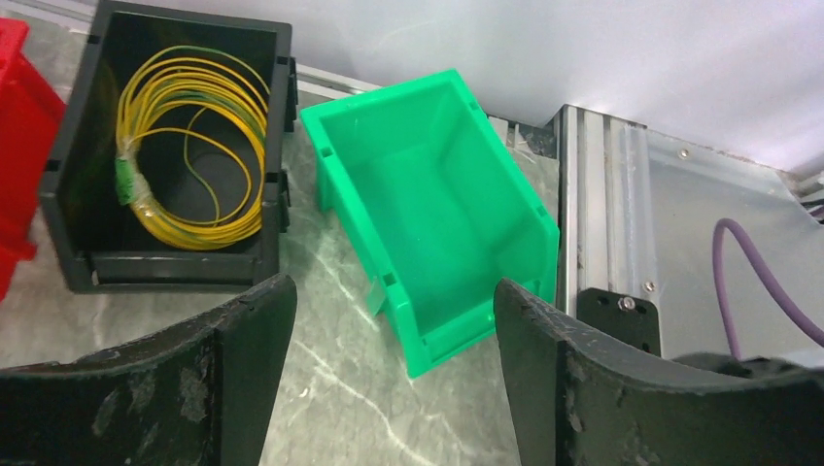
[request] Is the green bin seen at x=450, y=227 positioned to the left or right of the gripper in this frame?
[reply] Right
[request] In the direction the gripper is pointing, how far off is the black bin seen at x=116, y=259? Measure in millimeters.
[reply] 60 millimeters
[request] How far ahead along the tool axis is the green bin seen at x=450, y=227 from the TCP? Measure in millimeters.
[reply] 142 millimeters
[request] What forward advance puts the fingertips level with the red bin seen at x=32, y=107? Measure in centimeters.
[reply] 14.4 centimeters
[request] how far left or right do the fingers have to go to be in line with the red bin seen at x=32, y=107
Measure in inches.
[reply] Left: 9.2 inches
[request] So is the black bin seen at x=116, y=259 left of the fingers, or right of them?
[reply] Left
